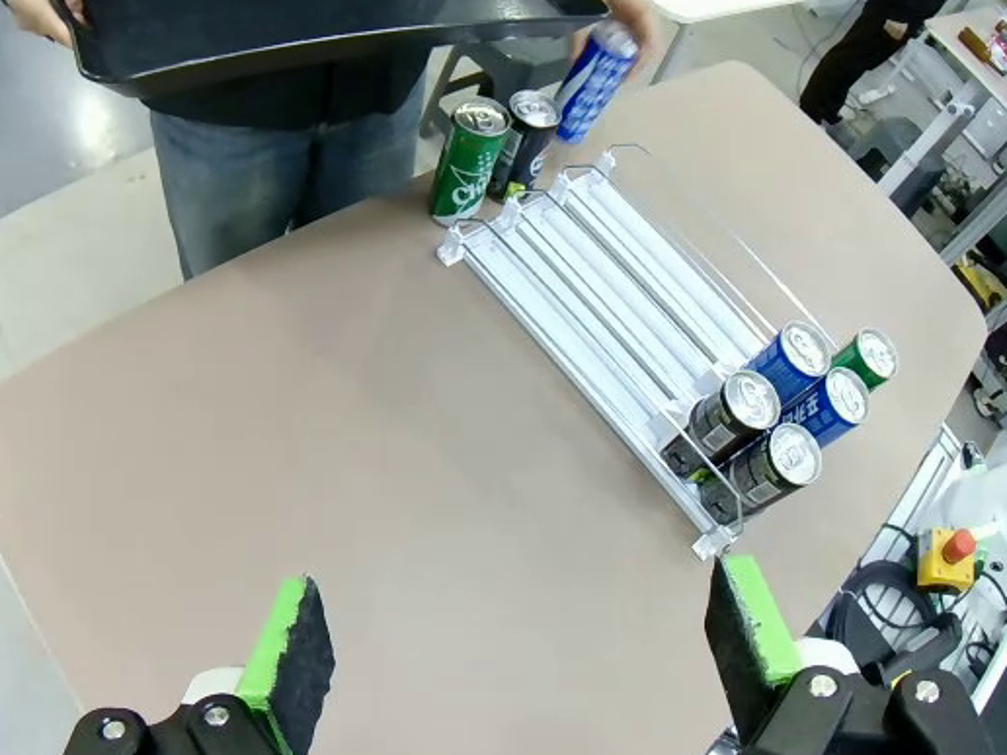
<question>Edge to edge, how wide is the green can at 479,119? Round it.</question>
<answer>Roughly 2 in</answer>
